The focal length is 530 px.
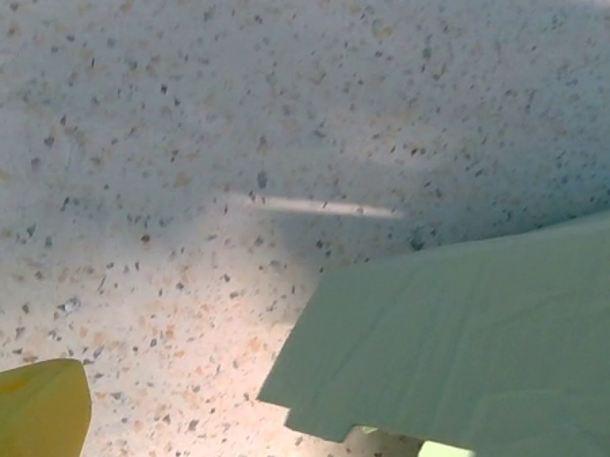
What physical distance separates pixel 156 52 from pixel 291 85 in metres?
0.05

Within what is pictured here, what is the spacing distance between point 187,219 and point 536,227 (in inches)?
5.75

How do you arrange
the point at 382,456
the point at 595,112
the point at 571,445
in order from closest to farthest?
the point at 571,445, the point at 382,456, the point at 595,112

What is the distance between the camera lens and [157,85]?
156 mm

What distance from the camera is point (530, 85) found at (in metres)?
0.22

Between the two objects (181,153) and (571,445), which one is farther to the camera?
(181,153)

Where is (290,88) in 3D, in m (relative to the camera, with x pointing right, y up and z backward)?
(-0.005, 0.047, -0.175)

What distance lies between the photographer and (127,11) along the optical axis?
152 mm

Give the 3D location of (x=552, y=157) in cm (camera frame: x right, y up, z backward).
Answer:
(10.6, 3.1, -22.8)

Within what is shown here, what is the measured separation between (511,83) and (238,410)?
16.7cm

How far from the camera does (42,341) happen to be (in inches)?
5.58

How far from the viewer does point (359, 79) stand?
187 mm

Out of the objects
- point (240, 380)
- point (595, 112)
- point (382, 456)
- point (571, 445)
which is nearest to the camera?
point (571, 445)

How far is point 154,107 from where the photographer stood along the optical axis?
156 mm

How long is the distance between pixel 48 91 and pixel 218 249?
0.221 ft

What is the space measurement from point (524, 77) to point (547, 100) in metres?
0.02

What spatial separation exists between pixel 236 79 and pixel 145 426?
10.9 centimetres

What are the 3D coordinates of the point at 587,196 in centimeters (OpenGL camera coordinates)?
(12.5, 1.4, -23.7)

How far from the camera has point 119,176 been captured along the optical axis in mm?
151

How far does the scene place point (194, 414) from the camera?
15.9 centimetres

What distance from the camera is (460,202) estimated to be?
206mm

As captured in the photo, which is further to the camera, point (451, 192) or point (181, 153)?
point (451, 192)
